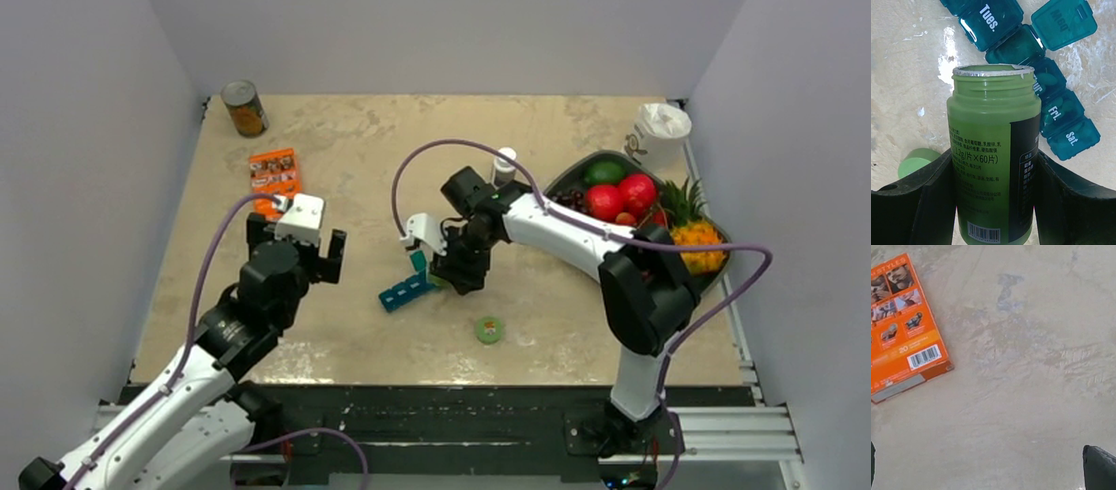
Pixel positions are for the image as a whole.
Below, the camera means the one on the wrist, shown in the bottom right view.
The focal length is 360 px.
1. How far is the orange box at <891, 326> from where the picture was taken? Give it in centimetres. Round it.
41cm
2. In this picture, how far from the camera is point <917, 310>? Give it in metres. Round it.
0.41m
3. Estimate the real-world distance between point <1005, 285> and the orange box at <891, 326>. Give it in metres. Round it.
0.14m
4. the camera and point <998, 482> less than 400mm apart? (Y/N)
Y
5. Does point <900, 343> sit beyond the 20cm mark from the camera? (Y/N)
Y
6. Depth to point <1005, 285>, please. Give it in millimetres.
437mm
